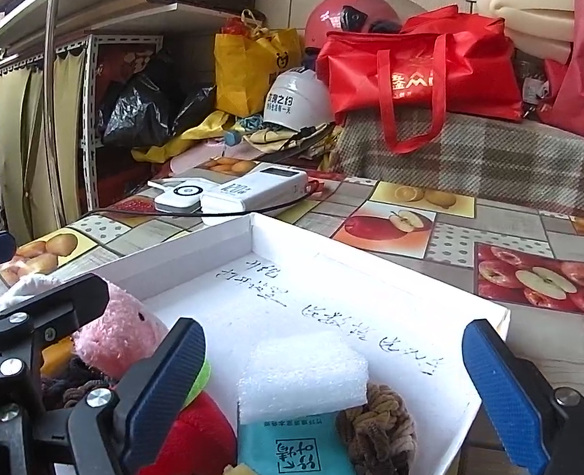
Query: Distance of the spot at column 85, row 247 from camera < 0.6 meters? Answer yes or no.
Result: yes
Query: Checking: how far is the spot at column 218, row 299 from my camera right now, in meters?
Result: roughly 0.284 meters
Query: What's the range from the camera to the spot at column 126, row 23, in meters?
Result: roughly 0.770 meters
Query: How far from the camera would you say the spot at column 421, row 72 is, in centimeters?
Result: roughly 57.4 centimeters
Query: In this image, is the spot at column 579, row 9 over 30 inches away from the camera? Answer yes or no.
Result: no
